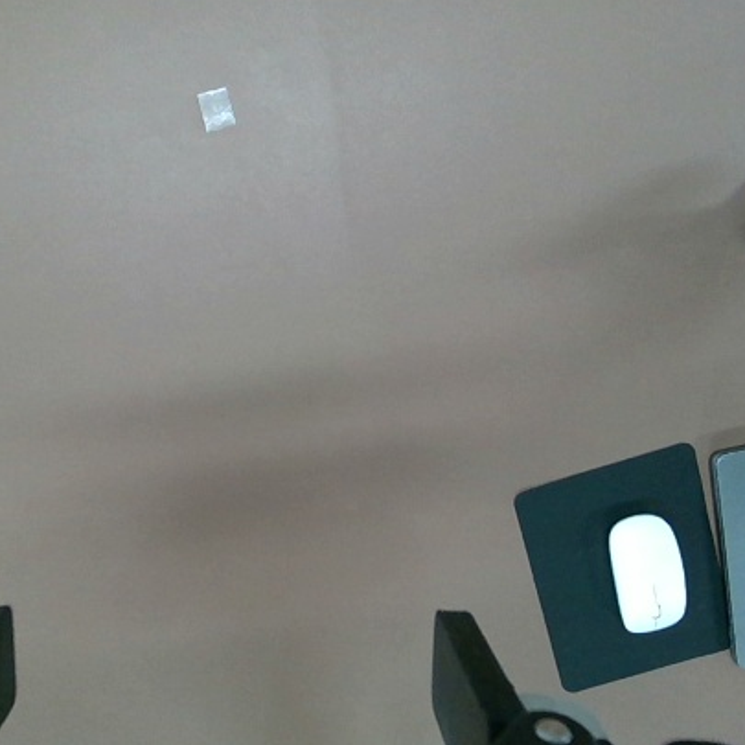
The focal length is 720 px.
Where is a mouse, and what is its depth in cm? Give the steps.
Location: (642, 545)
Edges: (613, 579), (684, 565)
Apparent size = √((684 - 613)² + (579 - 565)²) = 72 px
True size ≈ 6.1 cm
Distance = focal length × true size / apparent size = 720 × 6.1 / 72 = 61.0 cm
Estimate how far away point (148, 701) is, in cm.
65.8
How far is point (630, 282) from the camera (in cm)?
58.9
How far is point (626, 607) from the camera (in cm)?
62.8
